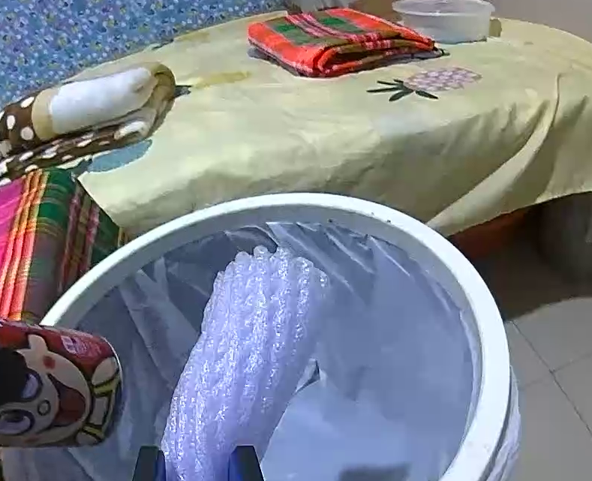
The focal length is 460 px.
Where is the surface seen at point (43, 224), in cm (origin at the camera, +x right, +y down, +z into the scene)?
(-21.6, -2.2, 36.0)

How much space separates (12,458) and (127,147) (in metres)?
0.576

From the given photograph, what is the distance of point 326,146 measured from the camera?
56.2 centimetres

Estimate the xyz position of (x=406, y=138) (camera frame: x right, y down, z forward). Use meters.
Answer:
(0.142, -0.132, 0.569)

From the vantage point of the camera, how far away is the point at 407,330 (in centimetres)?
26.0

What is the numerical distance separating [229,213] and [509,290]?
78.8 cm

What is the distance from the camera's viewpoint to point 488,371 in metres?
0.166

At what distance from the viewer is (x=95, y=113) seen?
668mm

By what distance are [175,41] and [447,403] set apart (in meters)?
1.347

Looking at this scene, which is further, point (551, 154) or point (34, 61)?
point (34, 61)

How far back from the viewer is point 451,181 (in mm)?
606

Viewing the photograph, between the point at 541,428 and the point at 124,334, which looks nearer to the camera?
the point at 124,334

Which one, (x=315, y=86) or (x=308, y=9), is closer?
(x=315, y=86)

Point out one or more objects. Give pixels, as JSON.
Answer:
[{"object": "white foam net sleeve", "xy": [247, 346]}]

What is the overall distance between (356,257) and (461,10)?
96.4 centimetres

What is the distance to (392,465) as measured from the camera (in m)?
0.226

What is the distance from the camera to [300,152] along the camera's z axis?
560 mm

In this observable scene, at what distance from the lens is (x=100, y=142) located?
0.682 m
